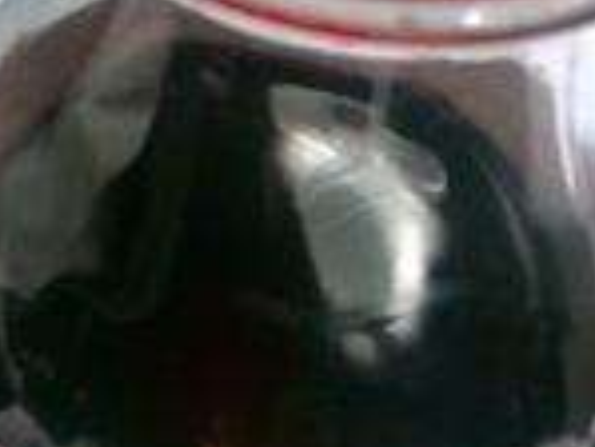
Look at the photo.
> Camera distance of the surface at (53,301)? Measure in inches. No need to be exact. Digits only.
3
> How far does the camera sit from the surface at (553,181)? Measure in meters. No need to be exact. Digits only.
0.08
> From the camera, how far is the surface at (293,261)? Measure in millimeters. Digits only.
70
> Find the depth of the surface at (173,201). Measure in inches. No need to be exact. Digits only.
3
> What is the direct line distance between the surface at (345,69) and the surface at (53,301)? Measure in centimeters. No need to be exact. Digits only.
3
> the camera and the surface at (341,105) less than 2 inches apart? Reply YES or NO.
NO
